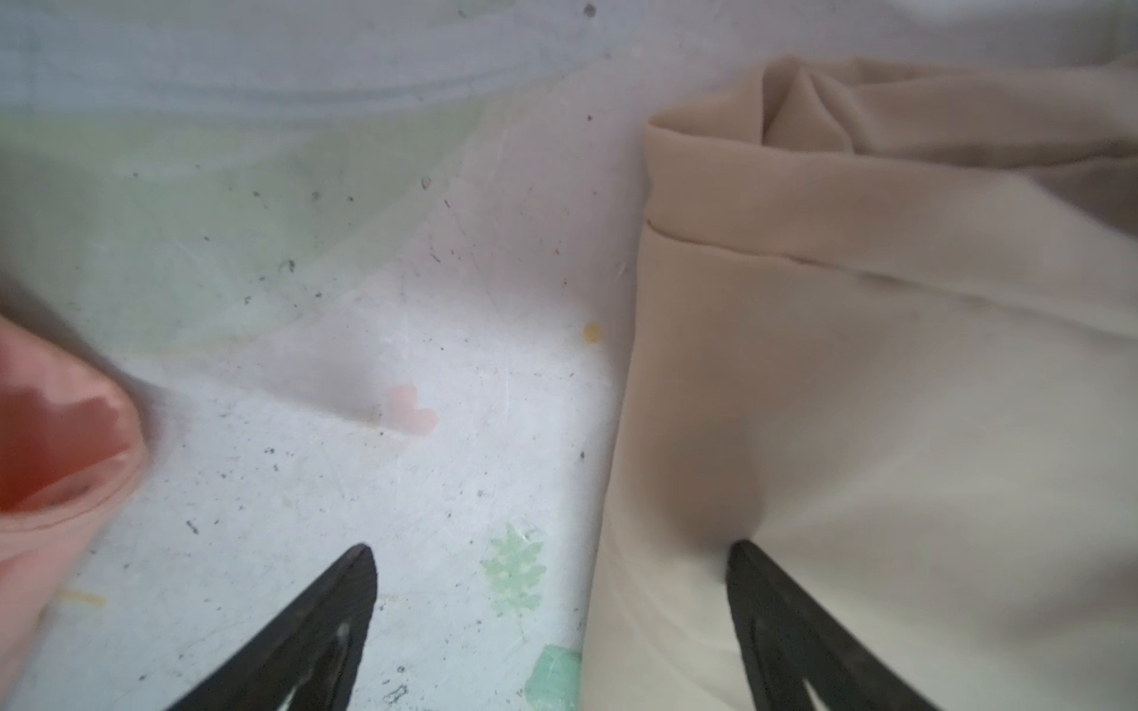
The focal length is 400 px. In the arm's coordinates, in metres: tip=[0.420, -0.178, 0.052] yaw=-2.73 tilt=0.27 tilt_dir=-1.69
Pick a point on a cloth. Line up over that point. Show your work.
Cloth: at (80, 470)
Spot straight below the gripper: (535, 480)
Error right in the image ≈ -0.111 m
Error up in the image ≈ 0.021 m
Image right, in the arm's axes = (cos(yaw), sin(yaw)) = (cos(-2.73), sin(-2.73)) = (-0.916, -0.400)
Image up, in the arm's axes = (-sin(yaw), cos(yaw)) = (0.400, -0.916)
Move = error right × image right + error up × image up = -0.111 × (-0.916, -0.400) + 0.021 × (0.400, -0.916) = (0.110, 0.025) m
Goal = tip + move = (0.420, -0.178) + (0.110, 0.025) = (0.530, -0.153) m
Distance to move = √(0.110² + 0.025²) = 0.113 m
Lined up before moving (within 0.02 m)? 0.113 ≥ 0.02, so no
